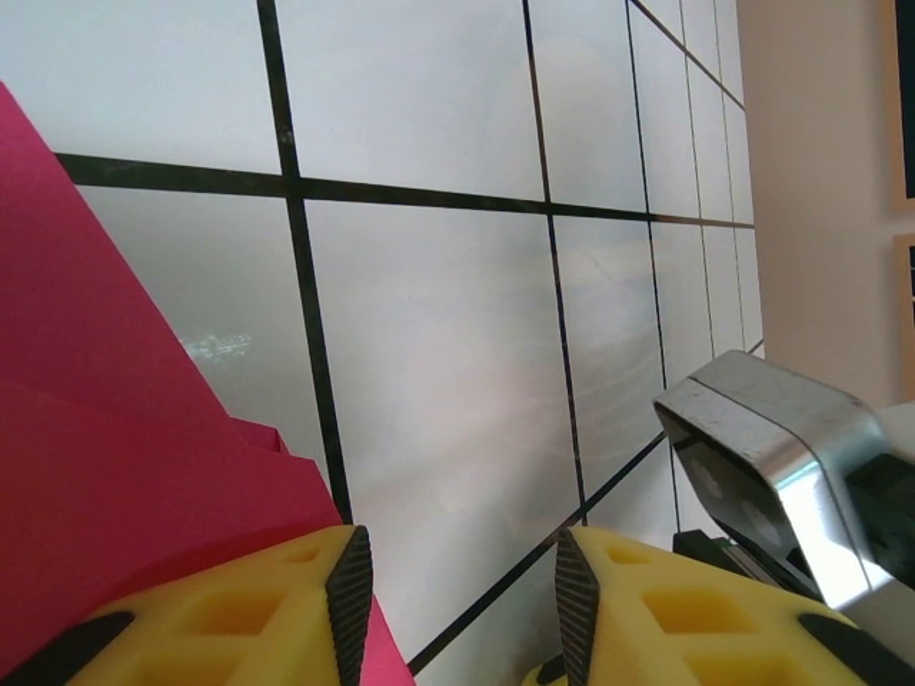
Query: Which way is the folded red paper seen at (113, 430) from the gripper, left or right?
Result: Left.
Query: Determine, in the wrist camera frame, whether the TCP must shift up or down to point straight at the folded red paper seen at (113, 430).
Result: Up.
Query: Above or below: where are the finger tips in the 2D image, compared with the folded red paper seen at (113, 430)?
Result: Below.
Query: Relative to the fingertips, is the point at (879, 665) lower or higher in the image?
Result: Lower.
